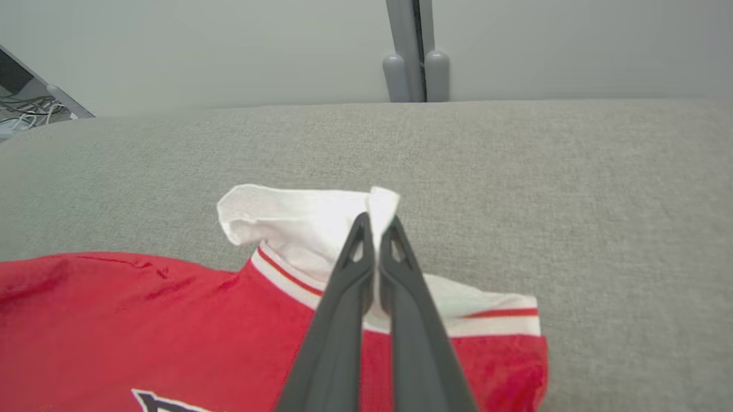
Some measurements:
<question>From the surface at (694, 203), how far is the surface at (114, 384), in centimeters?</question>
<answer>34.9cm</answer>
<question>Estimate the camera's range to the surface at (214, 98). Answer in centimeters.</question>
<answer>69.9cm</answer>
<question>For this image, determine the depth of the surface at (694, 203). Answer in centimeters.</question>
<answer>16.0cm</answer>
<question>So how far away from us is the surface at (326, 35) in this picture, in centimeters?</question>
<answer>49.5cm</answer>
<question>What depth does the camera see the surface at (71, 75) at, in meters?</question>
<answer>0.766m</answer>
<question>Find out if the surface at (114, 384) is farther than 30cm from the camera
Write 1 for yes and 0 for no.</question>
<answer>0</answer>
